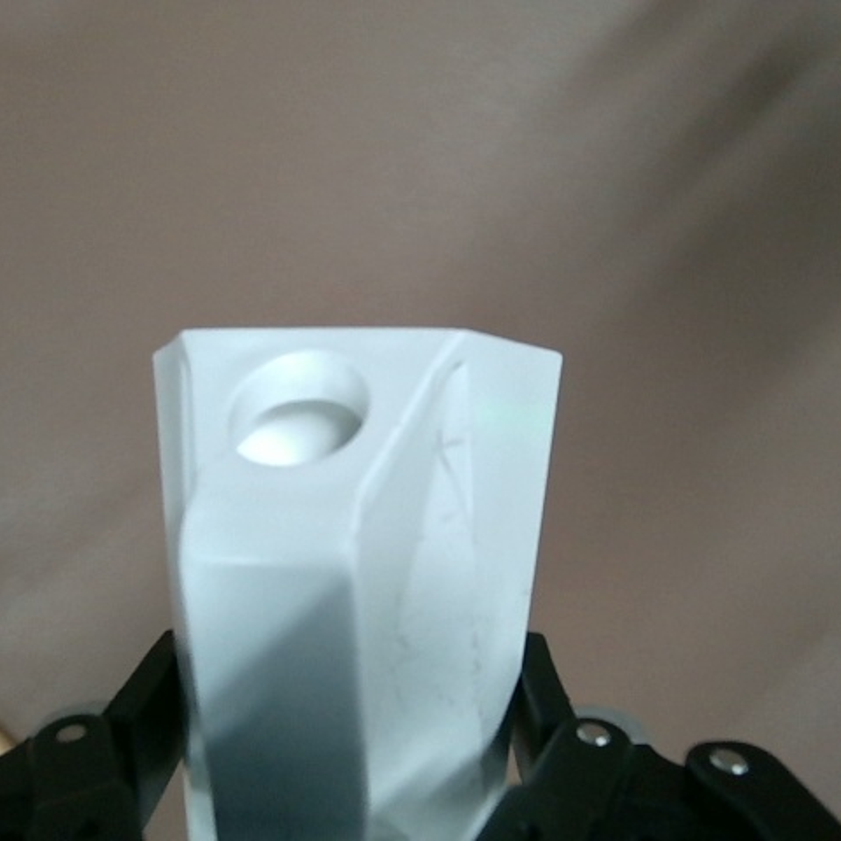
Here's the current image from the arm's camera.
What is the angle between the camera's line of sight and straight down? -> 11 deg
